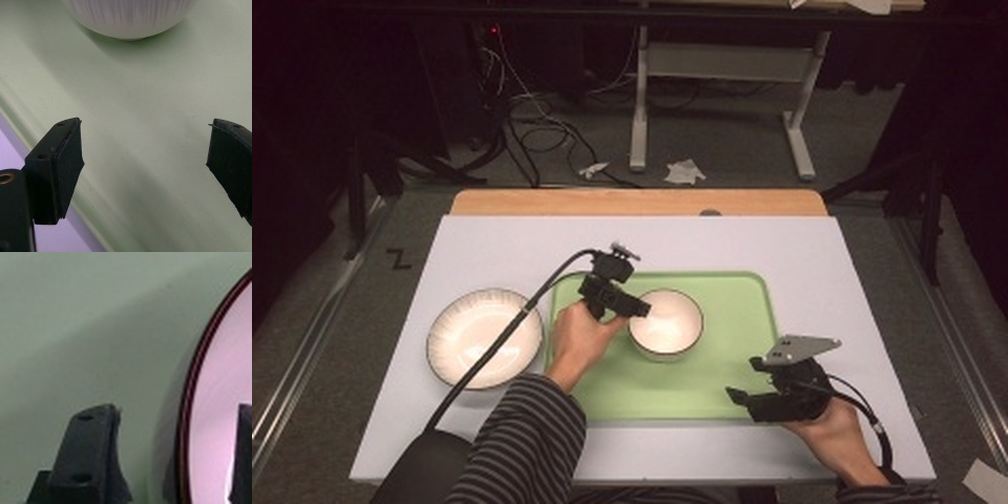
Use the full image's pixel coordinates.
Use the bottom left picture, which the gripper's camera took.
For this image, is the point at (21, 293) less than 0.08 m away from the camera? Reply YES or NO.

NO.

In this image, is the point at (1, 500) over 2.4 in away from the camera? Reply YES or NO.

YES.

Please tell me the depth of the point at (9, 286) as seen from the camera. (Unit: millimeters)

Depth: 155 mm.

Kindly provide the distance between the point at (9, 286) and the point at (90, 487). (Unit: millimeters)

I get 98 mm.

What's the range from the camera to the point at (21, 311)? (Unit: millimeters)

153 mm.

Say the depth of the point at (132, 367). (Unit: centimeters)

Approximately 15.6 cm.

